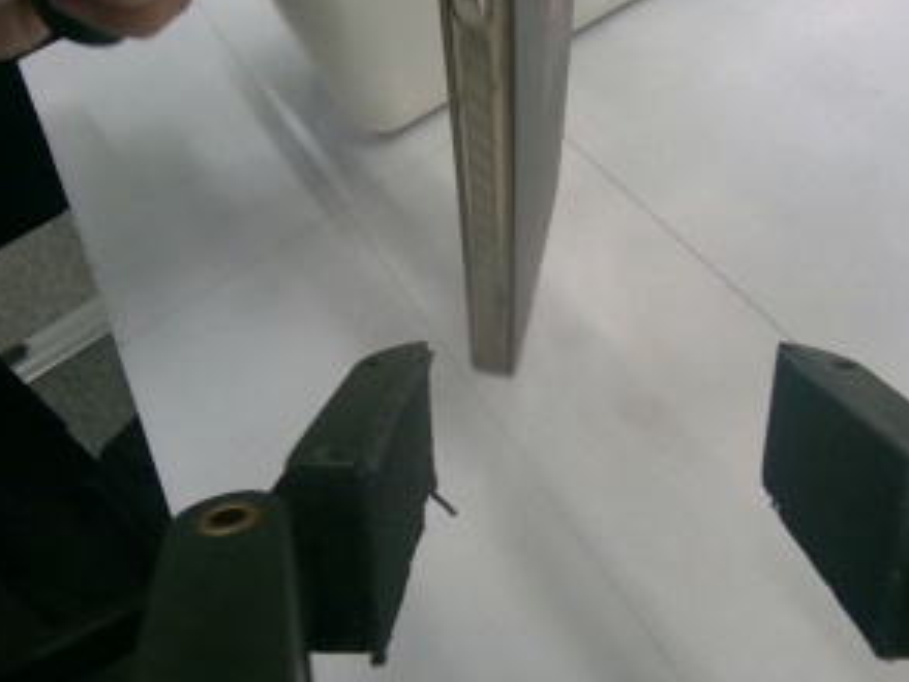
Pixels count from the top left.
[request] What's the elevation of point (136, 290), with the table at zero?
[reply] Its height is 0 millimeters.
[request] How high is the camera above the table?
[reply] The camera is at 197 millimeters.
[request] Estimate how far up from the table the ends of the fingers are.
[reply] The tips are 96 millimeters up.
